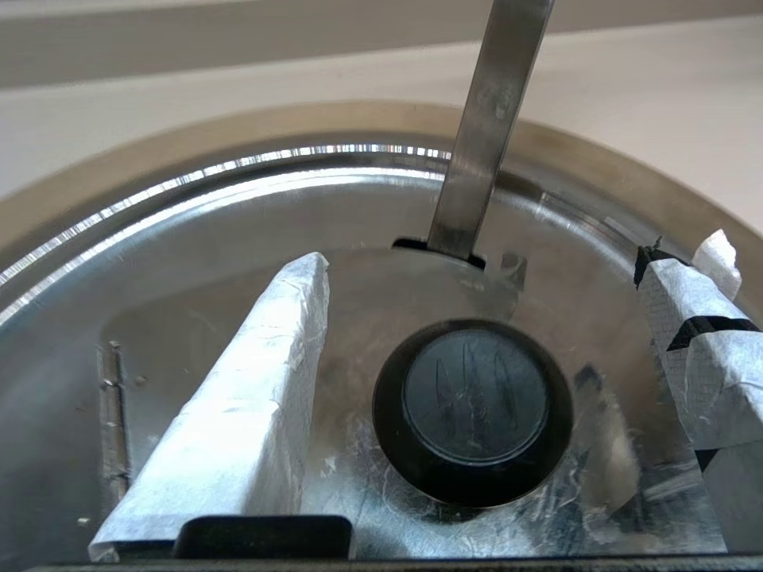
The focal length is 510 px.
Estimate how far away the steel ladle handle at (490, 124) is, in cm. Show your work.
Physical span ≈ 1.5 cm
Edges: (462, 115), (512, 131)
Apparent span = √((512 − 462)² + (131 − 115)²) = 52 px
Distance from the camera = focal length × physical span ÷ apparent span = 510 × 1.5 ÷ 52 = 14.7 cm
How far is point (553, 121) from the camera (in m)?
0.208
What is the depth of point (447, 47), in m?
0.239
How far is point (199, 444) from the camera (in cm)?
7.0
